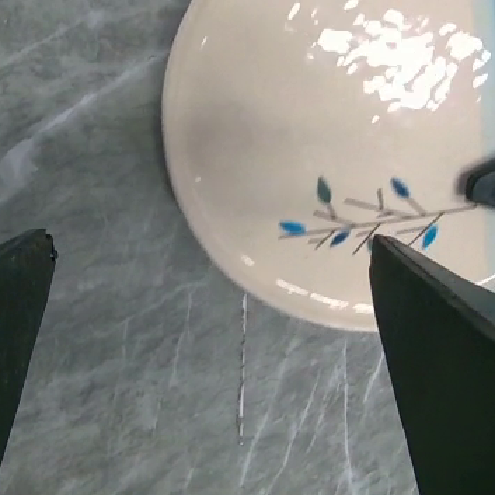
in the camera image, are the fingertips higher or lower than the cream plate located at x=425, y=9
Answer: Lower
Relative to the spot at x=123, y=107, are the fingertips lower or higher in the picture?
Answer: Lower
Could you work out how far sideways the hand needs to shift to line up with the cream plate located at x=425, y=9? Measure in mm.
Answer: Right by 83 millimetres
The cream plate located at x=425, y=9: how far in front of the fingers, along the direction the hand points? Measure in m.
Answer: 0.114 metres
